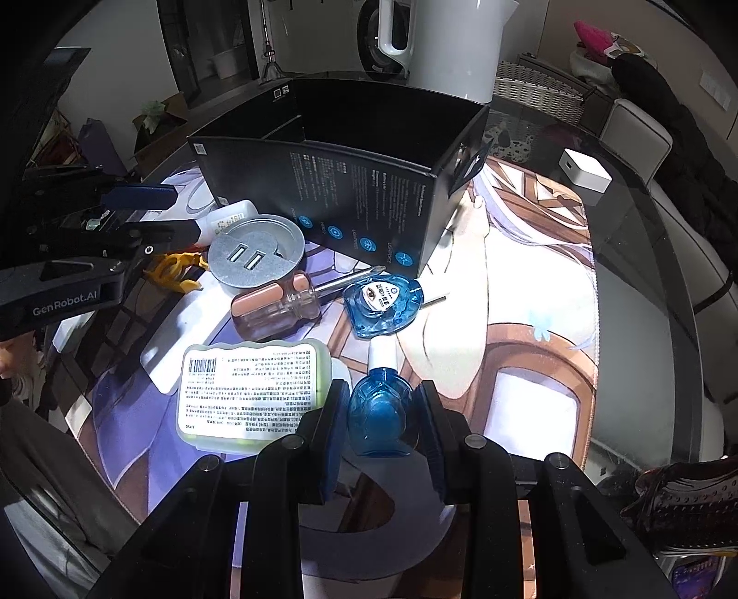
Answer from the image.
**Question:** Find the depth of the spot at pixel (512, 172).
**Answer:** around 22.3 centimetres

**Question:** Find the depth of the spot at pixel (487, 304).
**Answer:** around 15.6 centimetres

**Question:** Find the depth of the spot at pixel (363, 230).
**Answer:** around 14.3 centimetres

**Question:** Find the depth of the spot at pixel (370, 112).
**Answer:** around 17.8 centimetres

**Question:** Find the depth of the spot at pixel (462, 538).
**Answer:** around 10.0 centimetres

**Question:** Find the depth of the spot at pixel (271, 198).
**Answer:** around 15.2 centimetres

